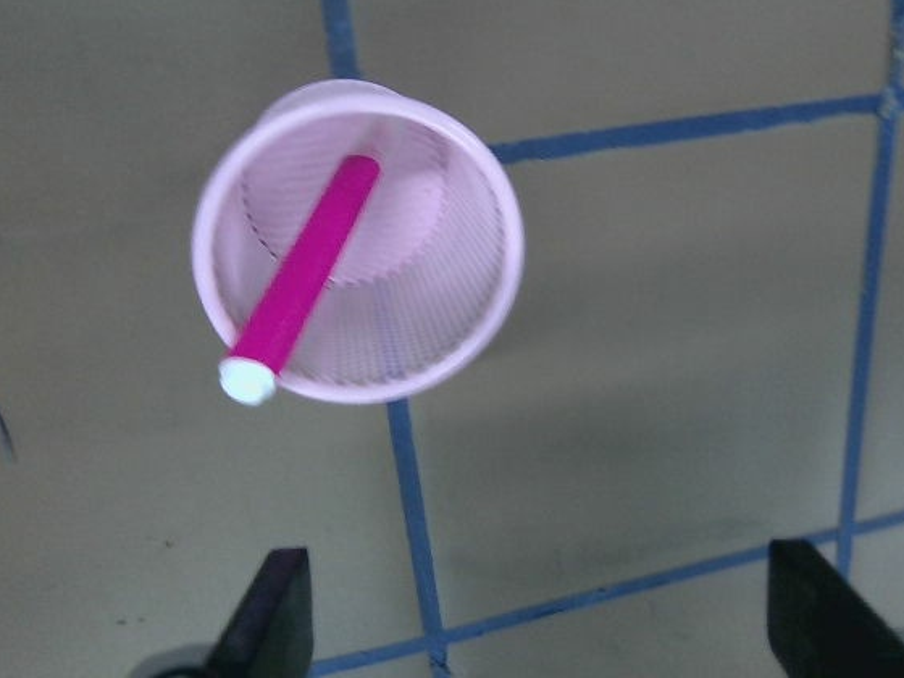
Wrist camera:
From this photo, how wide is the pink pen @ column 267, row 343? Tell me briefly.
Looks like 0.6 inches.
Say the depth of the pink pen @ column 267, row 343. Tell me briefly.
The camera is 8.1 inches from the pink pen @ column 267, row 343.
